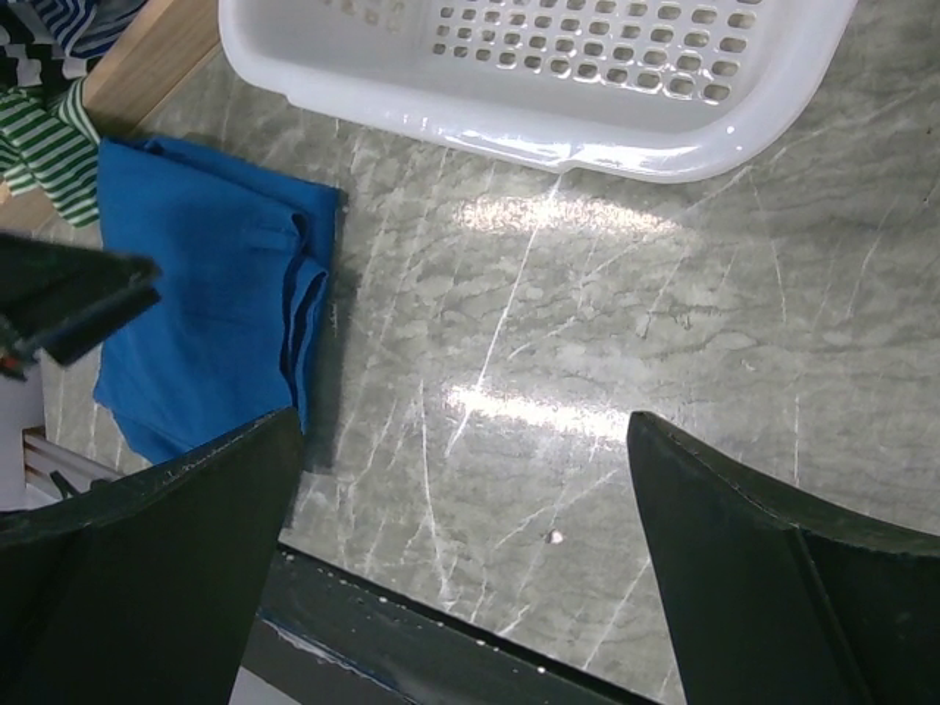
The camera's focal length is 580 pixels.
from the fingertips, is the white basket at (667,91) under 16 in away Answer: Yep.
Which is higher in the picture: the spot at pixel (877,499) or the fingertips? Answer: The fingertips.
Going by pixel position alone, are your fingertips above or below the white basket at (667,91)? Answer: Below.
